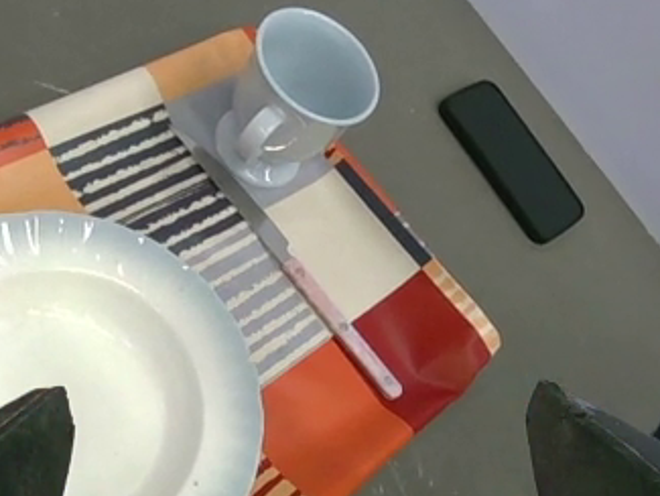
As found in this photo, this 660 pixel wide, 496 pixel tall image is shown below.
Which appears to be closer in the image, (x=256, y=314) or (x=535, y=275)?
(x=256, y=314)

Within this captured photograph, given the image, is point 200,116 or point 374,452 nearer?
point 374,452

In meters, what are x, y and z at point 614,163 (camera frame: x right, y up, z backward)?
(0.292, 0.086, -0.838)

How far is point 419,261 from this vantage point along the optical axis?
57.0 centimetres

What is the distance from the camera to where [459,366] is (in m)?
0.552

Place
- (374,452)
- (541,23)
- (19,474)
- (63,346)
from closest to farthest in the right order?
(19,474) → (63,346) → (374,452) → (541,23)

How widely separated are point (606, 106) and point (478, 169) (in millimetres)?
219

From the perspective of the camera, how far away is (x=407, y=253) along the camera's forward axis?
1.878ft

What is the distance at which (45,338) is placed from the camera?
1.357 feet

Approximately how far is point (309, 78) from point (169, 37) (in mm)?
116

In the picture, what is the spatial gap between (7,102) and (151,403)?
21.0cm

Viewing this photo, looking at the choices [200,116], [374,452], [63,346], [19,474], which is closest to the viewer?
[19,474]

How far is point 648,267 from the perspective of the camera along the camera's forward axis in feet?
2.437

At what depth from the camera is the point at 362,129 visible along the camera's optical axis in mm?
637

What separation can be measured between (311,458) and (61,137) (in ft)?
0.813

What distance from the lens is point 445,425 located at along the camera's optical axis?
21.35 inches

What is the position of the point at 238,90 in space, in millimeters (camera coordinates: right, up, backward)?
(-58, 98, -505)

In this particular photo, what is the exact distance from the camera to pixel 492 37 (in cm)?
78.5

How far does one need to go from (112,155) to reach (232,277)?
0.108m

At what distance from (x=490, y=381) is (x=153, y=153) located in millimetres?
288

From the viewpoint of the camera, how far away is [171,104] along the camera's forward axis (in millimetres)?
538

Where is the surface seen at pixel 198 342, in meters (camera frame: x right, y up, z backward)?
(-0.074, -0.053, -0.439)

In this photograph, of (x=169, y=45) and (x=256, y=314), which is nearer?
(x=256, y=314)
